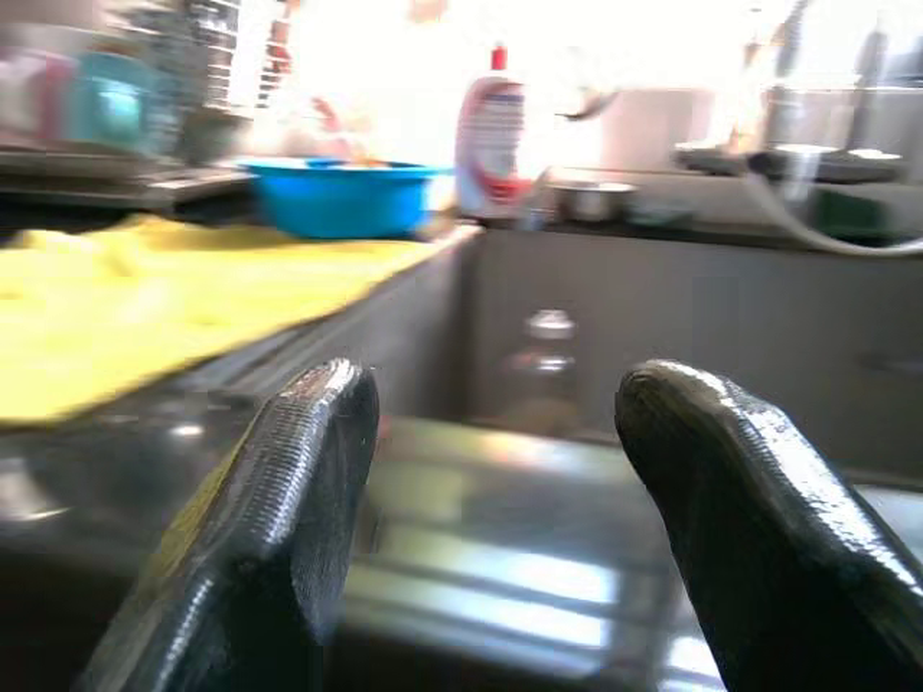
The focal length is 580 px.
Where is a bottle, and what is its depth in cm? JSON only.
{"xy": [540, 374], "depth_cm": 50.3}
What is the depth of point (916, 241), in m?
0.506
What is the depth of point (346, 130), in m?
0.616
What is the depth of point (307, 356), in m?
0.266
